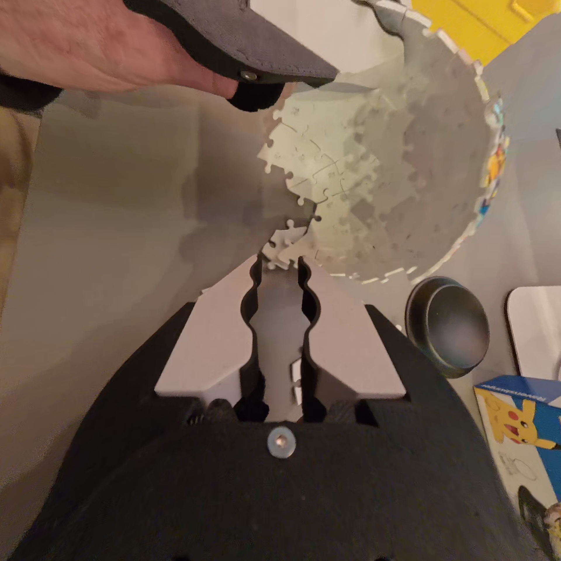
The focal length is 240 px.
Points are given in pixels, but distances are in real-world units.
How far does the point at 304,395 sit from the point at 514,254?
0.287 m

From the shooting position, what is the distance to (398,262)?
0.150 meters

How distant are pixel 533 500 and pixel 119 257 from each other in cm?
35.0

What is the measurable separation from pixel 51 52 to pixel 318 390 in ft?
0.494

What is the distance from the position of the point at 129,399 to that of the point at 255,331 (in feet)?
0.356

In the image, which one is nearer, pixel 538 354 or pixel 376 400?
pixel 376 400

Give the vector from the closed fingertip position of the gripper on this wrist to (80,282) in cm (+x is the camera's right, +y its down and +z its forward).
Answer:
(-12.2, 1.6, -1.0)

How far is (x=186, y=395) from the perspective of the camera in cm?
6.2

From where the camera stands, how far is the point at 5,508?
11.6 cm

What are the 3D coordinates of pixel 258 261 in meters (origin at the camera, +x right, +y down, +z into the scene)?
(-0.012, -0.010, 0.124)

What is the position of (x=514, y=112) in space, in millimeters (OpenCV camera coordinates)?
(313, -224, 315)

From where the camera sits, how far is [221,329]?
8.2 cm

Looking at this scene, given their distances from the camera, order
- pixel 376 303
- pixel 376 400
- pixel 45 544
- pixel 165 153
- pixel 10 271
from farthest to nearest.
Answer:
pixel 376 303, pixel 165 153, pixel 10 271, pixel 376 400, pixel 45 544

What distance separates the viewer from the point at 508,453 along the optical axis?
192 mm

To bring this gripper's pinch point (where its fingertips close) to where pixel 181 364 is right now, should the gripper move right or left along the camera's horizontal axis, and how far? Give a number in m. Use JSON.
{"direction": "left", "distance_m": 0.030}

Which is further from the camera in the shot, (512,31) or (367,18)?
(512,31)

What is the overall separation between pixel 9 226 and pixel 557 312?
0.494 meters

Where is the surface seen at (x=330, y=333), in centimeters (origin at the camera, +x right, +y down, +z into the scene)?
(1.7, 1.8, 8.1)

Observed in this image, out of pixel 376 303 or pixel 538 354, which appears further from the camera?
pixel 538 354

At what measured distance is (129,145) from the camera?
0.166m

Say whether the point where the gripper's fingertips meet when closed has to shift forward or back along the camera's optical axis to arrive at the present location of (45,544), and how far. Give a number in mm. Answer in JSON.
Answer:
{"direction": "back", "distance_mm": 113}

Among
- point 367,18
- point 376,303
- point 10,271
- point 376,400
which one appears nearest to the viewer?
point 376,400

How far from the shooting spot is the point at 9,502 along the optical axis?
0.117 meters

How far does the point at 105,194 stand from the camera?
0.510 feet

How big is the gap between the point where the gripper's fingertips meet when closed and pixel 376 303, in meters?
0.101

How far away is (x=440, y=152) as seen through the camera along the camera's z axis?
0.442ft

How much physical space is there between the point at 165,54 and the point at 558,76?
60.5cm
